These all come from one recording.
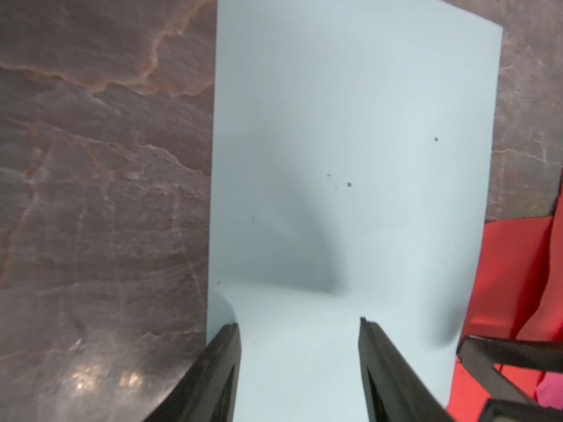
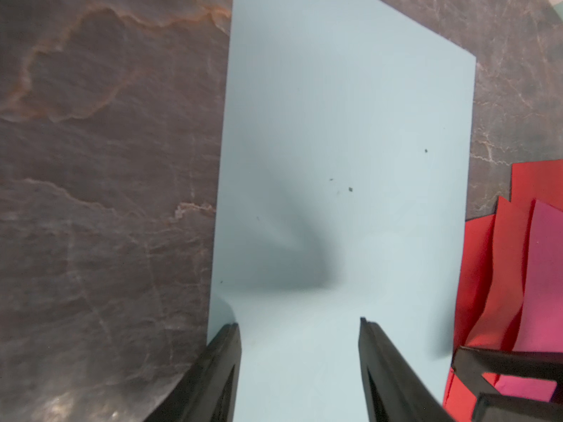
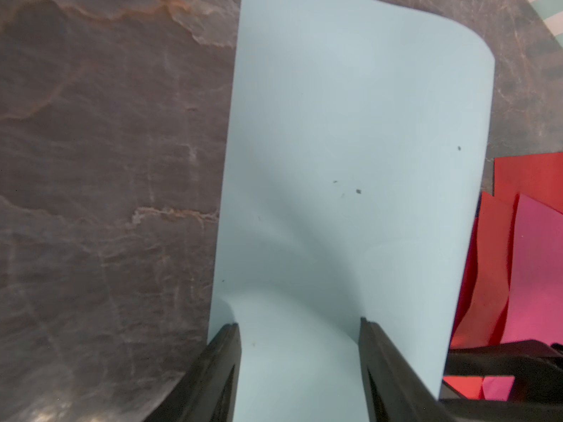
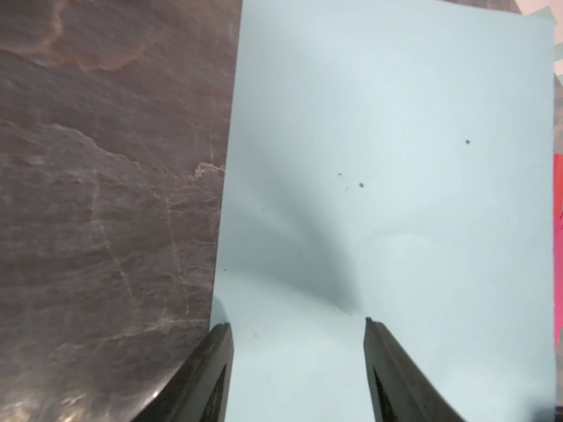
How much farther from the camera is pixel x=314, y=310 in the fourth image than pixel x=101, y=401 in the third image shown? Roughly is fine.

1 inch

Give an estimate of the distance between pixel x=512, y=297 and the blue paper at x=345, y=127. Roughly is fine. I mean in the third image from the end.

8 inches

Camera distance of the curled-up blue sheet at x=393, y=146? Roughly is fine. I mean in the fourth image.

4 inches

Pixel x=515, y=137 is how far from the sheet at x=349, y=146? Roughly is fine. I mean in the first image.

5 inches

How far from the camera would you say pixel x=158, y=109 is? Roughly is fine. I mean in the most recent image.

3 inches

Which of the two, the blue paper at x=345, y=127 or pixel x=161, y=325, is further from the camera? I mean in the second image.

the blue paper at x=345, y=127

